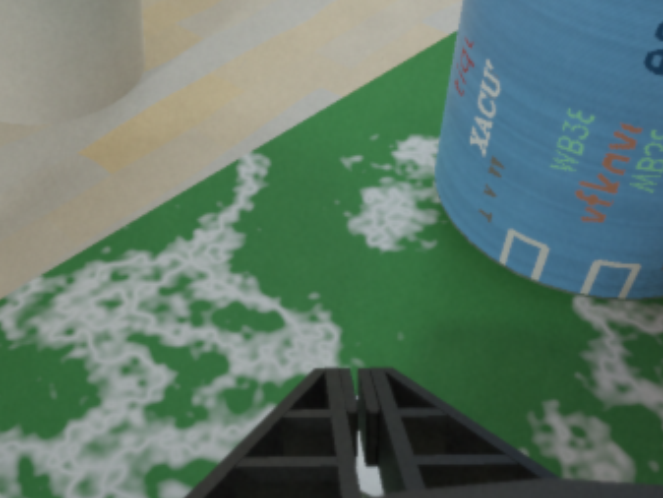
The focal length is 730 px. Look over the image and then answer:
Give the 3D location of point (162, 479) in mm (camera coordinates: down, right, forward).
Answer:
(42, -31, 132)

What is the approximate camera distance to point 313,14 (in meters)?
0.250

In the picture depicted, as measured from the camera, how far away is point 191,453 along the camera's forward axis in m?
0.136

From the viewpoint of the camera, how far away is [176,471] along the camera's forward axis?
0.438ft

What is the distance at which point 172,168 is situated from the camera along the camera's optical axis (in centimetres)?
19.4

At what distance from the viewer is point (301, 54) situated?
23.3 centimetres

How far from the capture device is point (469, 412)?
0.144 m

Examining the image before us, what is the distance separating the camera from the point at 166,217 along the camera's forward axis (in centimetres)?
18.0

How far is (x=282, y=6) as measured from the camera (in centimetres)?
25.3

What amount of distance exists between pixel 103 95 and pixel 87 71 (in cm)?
1.0

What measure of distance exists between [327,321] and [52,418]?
59 millimetres

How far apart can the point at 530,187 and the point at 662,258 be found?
0.031 metres

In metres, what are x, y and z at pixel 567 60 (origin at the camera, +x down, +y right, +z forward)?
(-0.032, 0.040, 0.127)
